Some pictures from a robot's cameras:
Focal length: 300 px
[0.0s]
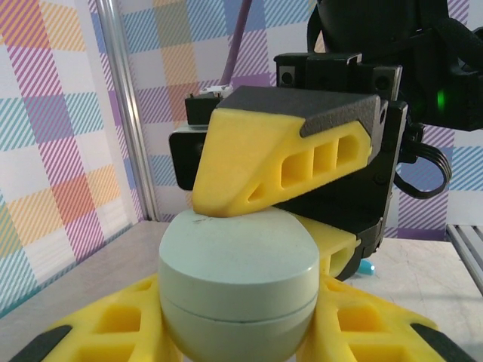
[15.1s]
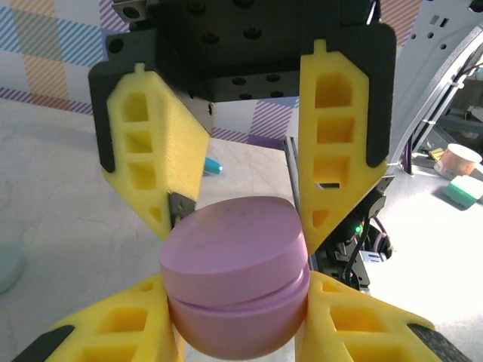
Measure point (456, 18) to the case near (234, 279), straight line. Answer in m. around 0.366 metres
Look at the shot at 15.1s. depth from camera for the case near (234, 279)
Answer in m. around 0.062 metres
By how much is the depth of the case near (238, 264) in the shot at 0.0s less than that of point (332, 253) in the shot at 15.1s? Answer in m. 0.381 metres
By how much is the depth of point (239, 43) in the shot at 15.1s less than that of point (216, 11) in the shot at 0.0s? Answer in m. 0.528 metres
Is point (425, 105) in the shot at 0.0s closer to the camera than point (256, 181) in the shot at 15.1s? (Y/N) Y
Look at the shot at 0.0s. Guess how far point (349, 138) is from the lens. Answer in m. around 0.099 metres
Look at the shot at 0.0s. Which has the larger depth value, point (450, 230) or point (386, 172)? point (450, 230)
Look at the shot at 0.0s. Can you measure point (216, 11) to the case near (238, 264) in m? around 0.700 metres
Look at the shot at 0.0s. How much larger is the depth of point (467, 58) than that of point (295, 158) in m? around 0.086 metres
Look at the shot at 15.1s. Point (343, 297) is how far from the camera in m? around 0.072 metres
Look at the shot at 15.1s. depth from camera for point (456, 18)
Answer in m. around 0.292 metres
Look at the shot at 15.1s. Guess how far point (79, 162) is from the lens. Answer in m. around 0.510 metres
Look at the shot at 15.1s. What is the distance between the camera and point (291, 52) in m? around 0.117 metres
